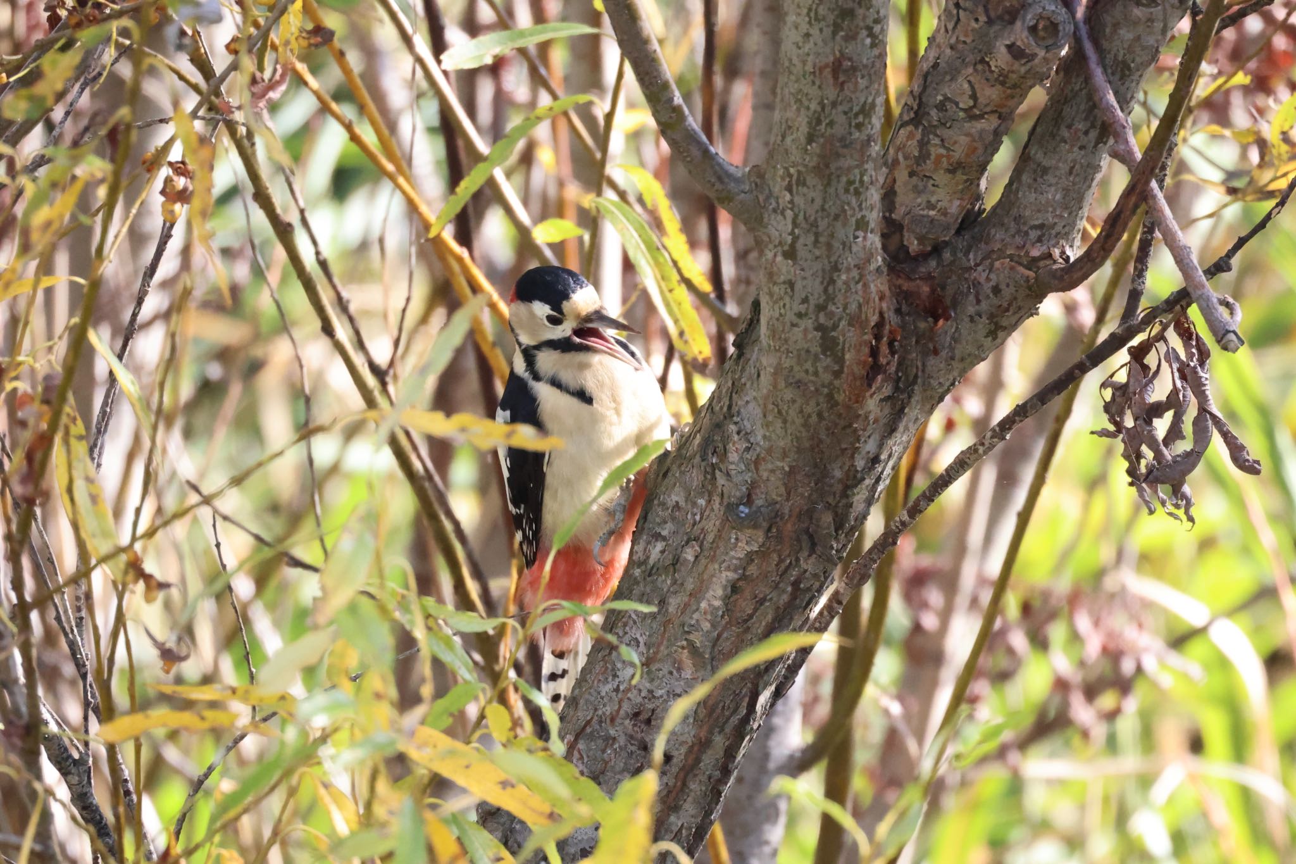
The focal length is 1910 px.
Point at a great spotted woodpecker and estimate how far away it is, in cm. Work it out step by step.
Pixel: (573, 473)
Edge pixels: (561, 706), (573, 271)
Size in the image = √((573 − 561)² + (706 − 271)²) = 435 px
True size ≈ 20.5 cm
Depth = focal length × true size ÷ size in the image = 1910 × 20.5 ÷ 435 = 90.0 cm
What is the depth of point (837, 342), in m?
0.610
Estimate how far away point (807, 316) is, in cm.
60.8
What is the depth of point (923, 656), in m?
0.957
